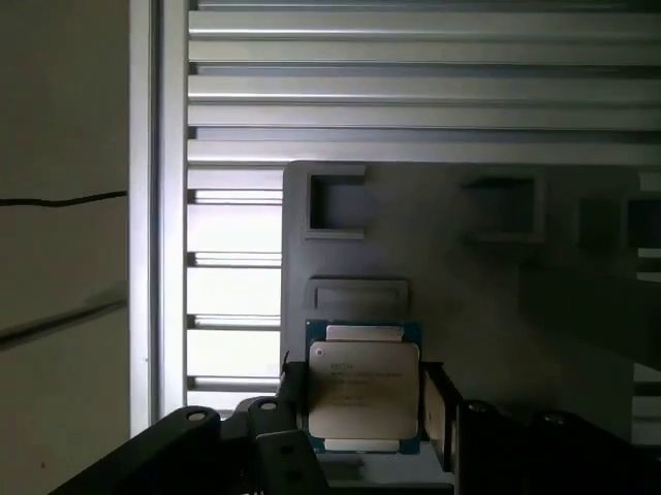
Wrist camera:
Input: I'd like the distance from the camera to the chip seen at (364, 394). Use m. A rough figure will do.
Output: 0.16 m
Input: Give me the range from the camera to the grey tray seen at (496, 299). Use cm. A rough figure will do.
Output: 25 cm
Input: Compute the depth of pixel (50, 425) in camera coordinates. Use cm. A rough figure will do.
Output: 114 cm
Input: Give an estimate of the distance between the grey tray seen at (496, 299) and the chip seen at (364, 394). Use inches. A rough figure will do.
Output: 5 in
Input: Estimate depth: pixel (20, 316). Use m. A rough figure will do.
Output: 1.11 m
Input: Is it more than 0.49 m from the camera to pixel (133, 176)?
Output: no
